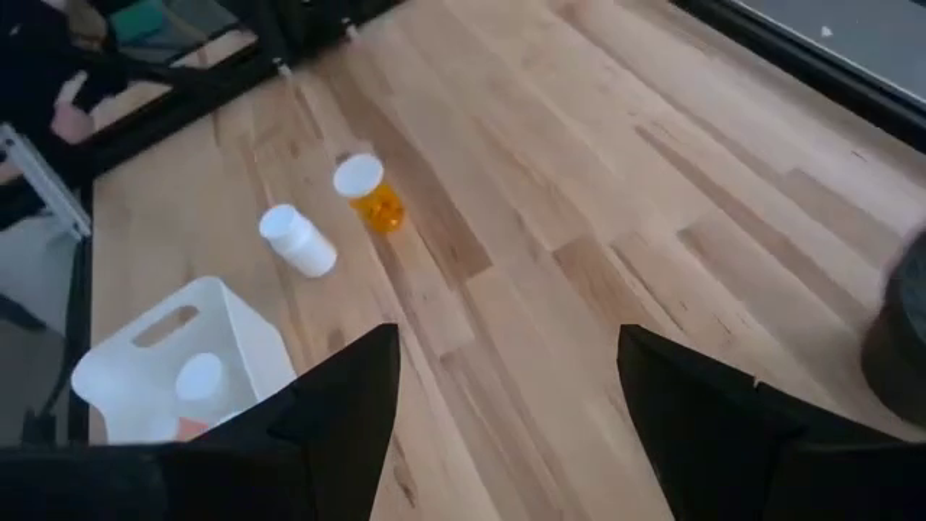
Question: To be centred horizontally in the shot, must the shallow translucent white plastic basket at <123, 378> move to the right or to the left? Return JSON.
Answer: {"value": "right"}

Question: Judging by the photo, is the white cap at <358, 174> more to the left or more to the right than the shallow translucent white plastic basket at <123, 378>? Return JSON.
Answer: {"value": "right"}

Question: Is the white cap at <358, 174> narrower than a width of 1.9 cm? Return JSON.
Answer: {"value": false}

Question: On screen, must the shallow translucent white plastic basket at <123, 378> move down or up to reach the white cap at <358, 174>? Return JSON.
Answer: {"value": "up"}

